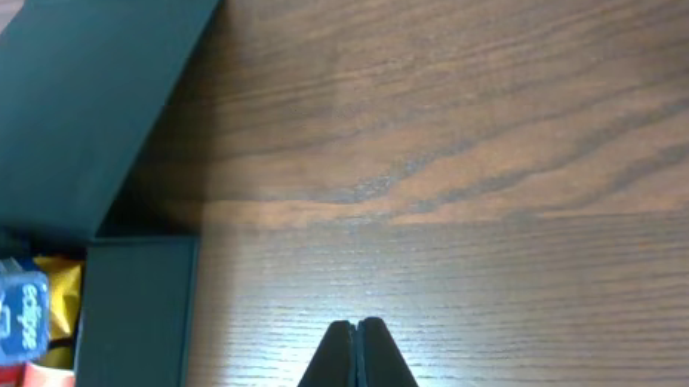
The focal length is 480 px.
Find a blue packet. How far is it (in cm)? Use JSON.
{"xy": [14, 310], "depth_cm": 21.0}
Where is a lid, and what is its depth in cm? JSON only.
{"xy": [17, 162], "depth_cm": 26.3}
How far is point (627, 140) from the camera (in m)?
0.22
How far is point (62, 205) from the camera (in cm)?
23.7
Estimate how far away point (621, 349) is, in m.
0.22
